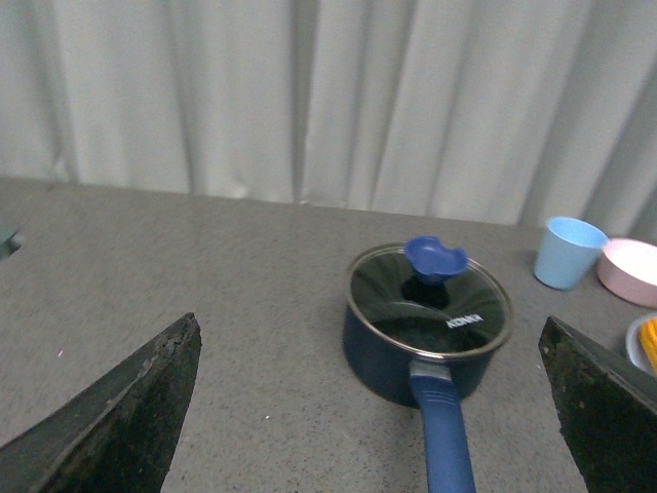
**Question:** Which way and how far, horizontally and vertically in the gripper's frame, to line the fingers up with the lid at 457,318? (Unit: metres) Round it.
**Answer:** right by 0.12, down by 0.19

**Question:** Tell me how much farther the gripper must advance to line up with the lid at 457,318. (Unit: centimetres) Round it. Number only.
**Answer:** 24

